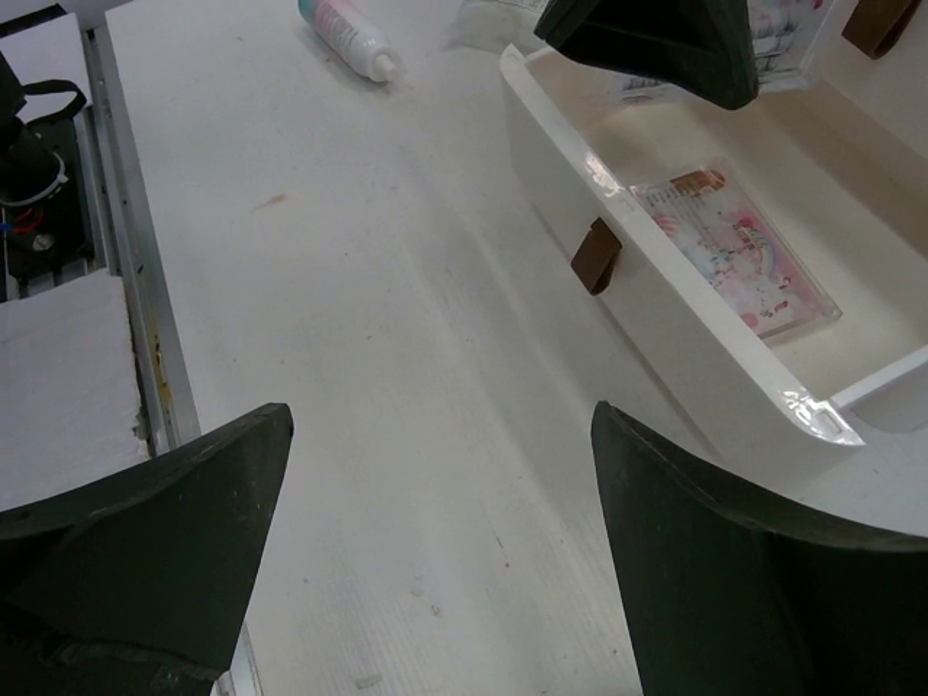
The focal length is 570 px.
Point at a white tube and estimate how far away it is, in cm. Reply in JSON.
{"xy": [342, 28], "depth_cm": 52.8}
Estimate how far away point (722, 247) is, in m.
0.299
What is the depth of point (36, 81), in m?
0.613
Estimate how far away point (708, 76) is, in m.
0.204
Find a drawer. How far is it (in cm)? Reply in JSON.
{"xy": [772, 402], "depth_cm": 20.8}
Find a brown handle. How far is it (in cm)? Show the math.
Pixel: (598, 254)
Endpoints: (580, 248), (614, 267)
Size in the image = sqrt((614 - 580)^2 + (267 - 248)^2) = 39 px
Real size ≈ 2.0 cm
Distance = focal length * real size / size in the image = 570 * 2.0 / 39 = 29.2 cm
